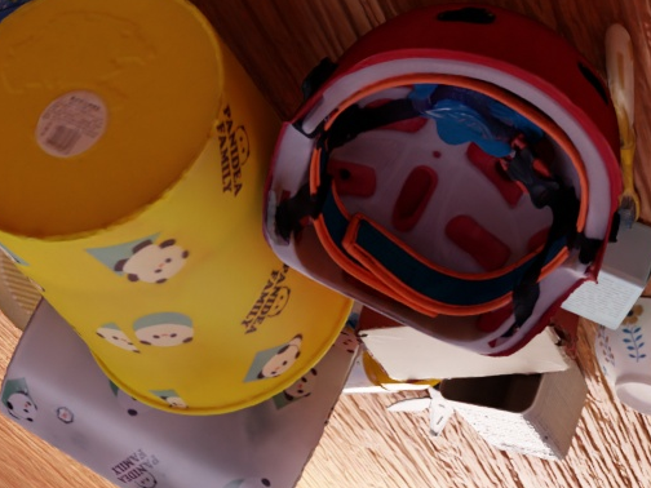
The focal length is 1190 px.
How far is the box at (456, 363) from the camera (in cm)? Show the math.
Edges: (362, 343), (574, 360)
Real size ~ 17.1 cm
Size in the image = sqrt((574 - 362)**2 + (360 - 343)**2) = 213 px
Depth = focal length * real size / size in the image = 1190 * 17.1 / 213 = 95.5 cm
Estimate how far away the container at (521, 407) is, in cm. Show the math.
Edges: (441, 398), (585, 382)
Real size ~ 12.7 cm
Size in the image = sqrt((585 - 441)**2 + (398 - 382)**2) = 145 px
Depth = focal length * real size / size in the image = 1190 * 12.7 / 145 = 104.2 cm
